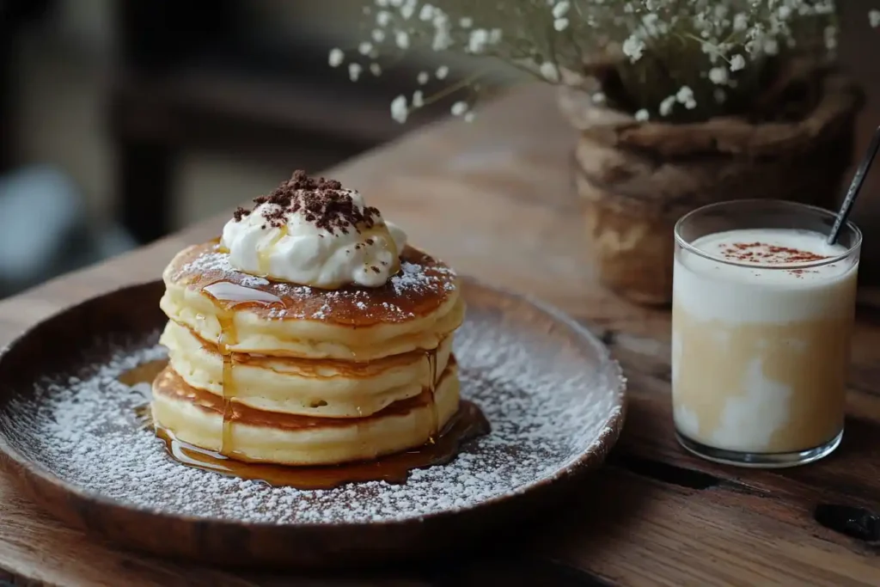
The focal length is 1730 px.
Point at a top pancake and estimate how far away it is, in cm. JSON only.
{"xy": [310, 307], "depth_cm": 61.7}
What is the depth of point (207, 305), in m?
0.628
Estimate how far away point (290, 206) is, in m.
0.647
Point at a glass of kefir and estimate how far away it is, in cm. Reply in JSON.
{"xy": [762, 332], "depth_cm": 62.3}
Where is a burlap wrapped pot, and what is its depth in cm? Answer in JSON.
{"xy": [694, 174], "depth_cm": 74.7}
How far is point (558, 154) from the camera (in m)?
0.991
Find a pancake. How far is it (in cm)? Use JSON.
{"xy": [296, 429], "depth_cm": 62.3}
